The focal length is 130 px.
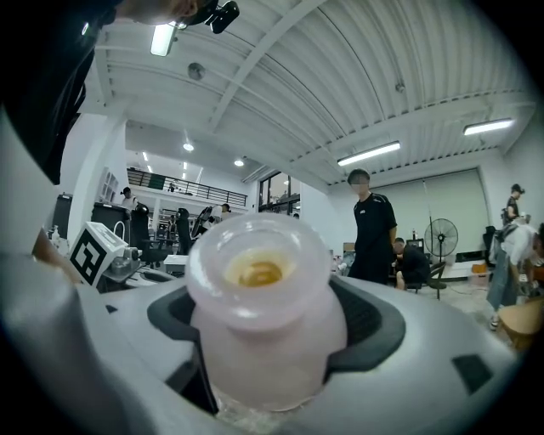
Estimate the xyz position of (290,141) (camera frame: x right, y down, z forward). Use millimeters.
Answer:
(345, -1380, 2252)

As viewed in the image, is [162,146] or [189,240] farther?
[162,146]

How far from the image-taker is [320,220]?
4252mm

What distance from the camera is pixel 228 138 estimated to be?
6.355 feet

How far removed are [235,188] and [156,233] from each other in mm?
5509

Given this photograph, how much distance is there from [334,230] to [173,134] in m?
8.14

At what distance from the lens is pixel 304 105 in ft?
4.76

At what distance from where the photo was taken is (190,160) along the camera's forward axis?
6.55 metres

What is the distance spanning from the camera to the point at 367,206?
1.04m

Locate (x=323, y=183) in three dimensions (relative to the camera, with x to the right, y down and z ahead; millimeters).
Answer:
(1652, -946, 3904)

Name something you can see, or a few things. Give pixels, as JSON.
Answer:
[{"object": "container", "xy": [266, 313]}]

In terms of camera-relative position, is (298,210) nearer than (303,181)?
No

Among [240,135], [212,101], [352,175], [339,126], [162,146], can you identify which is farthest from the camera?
[162,146]

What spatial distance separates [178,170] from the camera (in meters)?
6.39

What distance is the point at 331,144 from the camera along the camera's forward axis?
2.13 m

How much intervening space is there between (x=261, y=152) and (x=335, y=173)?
86.67 inches

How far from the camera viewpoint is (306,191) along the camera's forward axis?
4.93m

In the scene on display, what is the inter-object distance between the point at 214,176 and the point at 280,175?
4.13m
